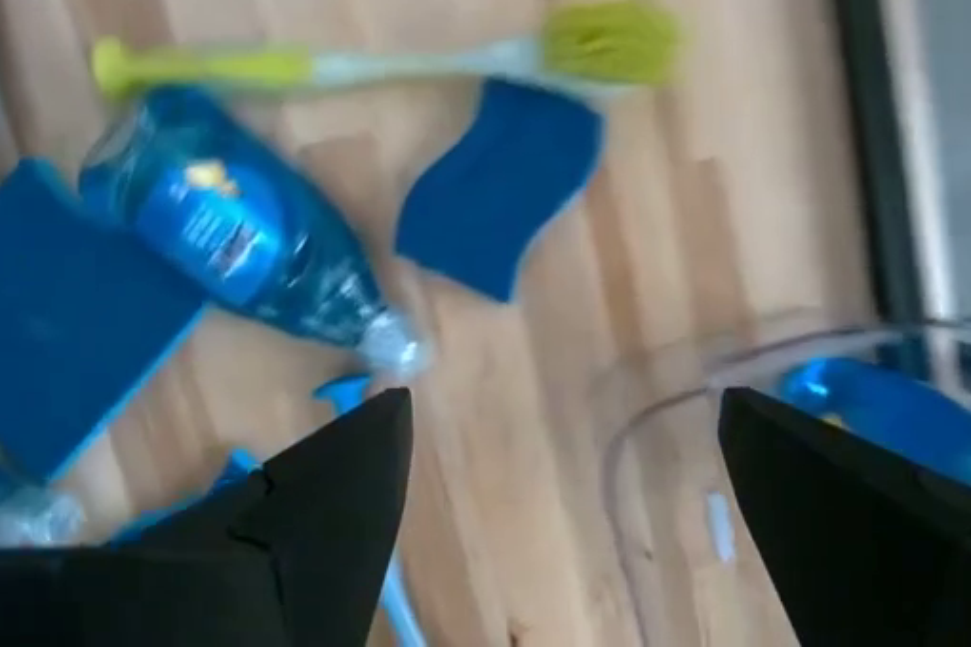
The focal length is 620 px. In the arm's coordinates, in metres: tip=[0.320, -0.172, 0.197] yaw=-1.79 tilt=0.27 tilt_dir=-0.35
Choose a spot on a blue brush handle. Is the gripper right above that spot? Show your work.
Blue brush handle: pixel (343, 391)
Where the gripper would land: (525, 307)
Gap right in the image ≈ -0.092 m
Gap up in the image ≈ -0.041 m
Image right, in the arm's axes = (cos(yaw), sin(yaw)) = (cos(-1.79), sin(-1.79)) = (-0.217, -0.976)
Image up, in the arm's axes = (-sin(yaw), cos(yaw)) = (0.976, -0.217)
Move = gap right * image right + gap up * image up = -0.092 * (-0.217, -0.976) + (-0.041) * (0.976, -0.217) = (-0.020, 0.099) m
New position = tip + move = (0.320, -0.172) + (-0.020, 0.099) = (0.300, -0.073) m
Length of the move = sqrt((-0.020)^2 + 0.099^2) = 0.101 m
Lined up (within 0.02 m)? 0.101 >= 0.02, so no
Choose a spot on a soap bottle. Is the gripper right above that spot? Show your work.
Soap bottle: pixel (183, 179)
Where the gripper would land: (525, 307)
Gap right in the image ≈ -0.146 m
Gap up in the image ≈ 0.059 m
Image right, in the arm's axes = (cos(yaw), sin(yaw)) = (cos(-1.79), sin(-1.79)) = (-0.217, -0.976)
Image up, in the arm's axes = (-sin(yaw), cos(yaw)) = (0.976, -0.217)
Move = gap right * image right + gap up * image up = -0.146 * (-0.217, -0.976) + 0.059 * (0.976, -0.217) = (0.089, 0.130) m
New position = tip + move = (0.320, -0.172) + (0.089, 0.130) = (0.409, -0.042) m
Length of the move = sqrt(0.089^2 + 0.130^2) = 0.158 m
Lined up (within 0.02 m)? 0.158 >= 0.02, so no
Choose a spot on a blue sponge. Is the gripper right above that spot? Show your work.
Blue sponge: pixel (482, 200)
Where the gripper would land: (525, 307)
Gap right in the image ≈ -0.022 m
Gap up in the image ≈ 0.052 m
Image right, in the arm's axes = (cos(yaw), sin(yaw)) = (cos(-1.79), sin(-1.79)) = (-0.217, -0.976)
Image up, in the arm's axes = (-sin(yaw), cos(yaw)) = (0.976, -0.217)
Move = gap right * image right + gap up * image up = -0.022 * (-0.217, -0.976) + 0.052 * (0.976, -0.217) = (0.056, 0.010) m
New position = tip + move = (0.320, -0.172) + (0.056, 0.010) = (0.376, -0.162) m
Length of the move = sqrt(0.056^2 + 0.010^2) = 0.057 m
Lined up (within 0.02 m)? 0.057 >= 0.02, so no
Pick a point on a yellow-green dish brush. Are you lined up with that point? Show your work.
Yellow-green dish brush: pixel (602, 48)
Where the gripper would land: (525, 307)
Gap right in the image ≈ 0.033 m
Gap up in the image ≈ 0.121 m
Image right, in the arm's axes = (cos(yaw), sin(yaw)) = (cos(-1.79), sin(-1.79)) = (-0.217, -0.976)
Image up, in the arm's axes = (-sin(yaw), cos(yaw)) = (0.976, -0.217)
Move = gap right * image right + gap up * image up = 0.033 * (-0.217, -0.976) + 0.121 * (0.976, -0.217) = (0.111, -0.058) m
New position = tip + move = (0.320, -0.172) + (0.111, -0.058) = (0.431, -0.230) m
Length of the move = sqrt(0.111^2 + (-0.058)^2) = 0.125 m
Lined up (within 0.02 m)? 0.125 >= 0.02, so no
